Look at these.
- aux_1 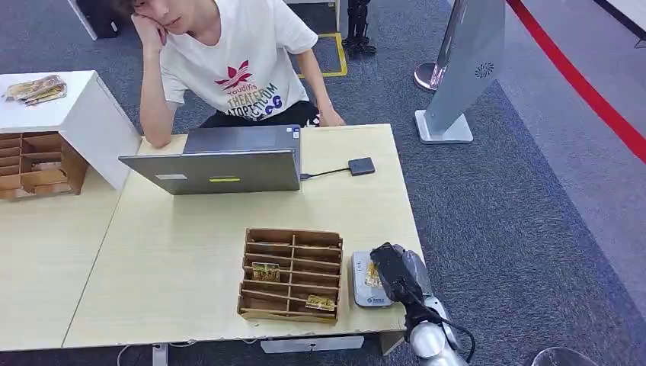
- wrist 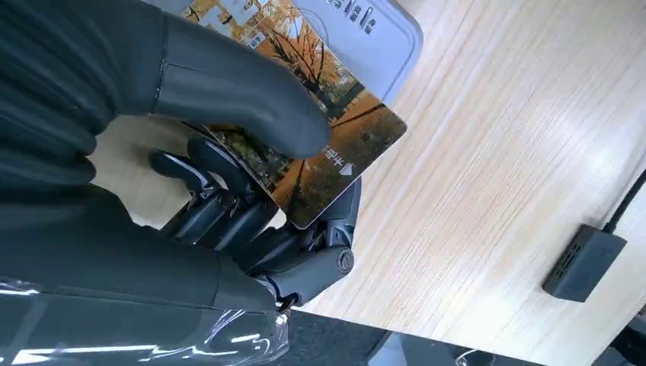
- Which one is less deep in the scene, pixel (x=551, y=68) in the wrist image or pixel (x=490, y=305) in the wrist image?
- Pixel (x=551, y=68) in the wrist image.
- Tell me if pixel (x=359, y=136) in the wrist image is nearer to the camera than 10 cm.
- No.
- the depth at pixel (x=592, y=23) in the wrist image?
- Approx. 21.3 cm.
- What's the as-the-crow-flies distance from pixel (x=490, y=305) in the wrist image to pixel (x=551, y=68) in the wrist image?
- Approx. 20.5 cm.
